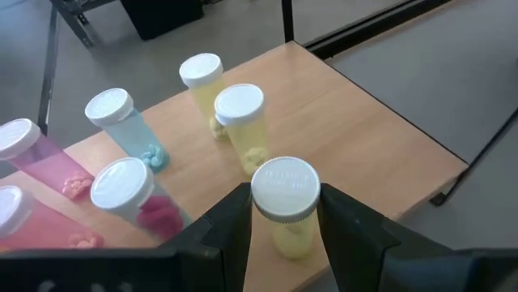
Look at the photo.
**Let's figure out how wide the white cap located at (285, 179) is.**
Side to side, the width of the white cap located at (285, 179) is about 2.5 cm.

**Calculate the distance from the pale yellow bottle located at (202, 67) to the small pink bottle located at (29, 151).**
The actual distance between the pale yellow bottle located at (202, 67) and the small pink bottle located at (29, 151) is close to 11.4 cm.

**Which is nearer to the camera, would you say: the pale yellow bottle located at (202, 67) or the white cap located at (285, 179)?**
Comparing the pale yellow bottle located at (202, 67) with the white cap located at (285, 179), the nearer to the camera is the white cap.

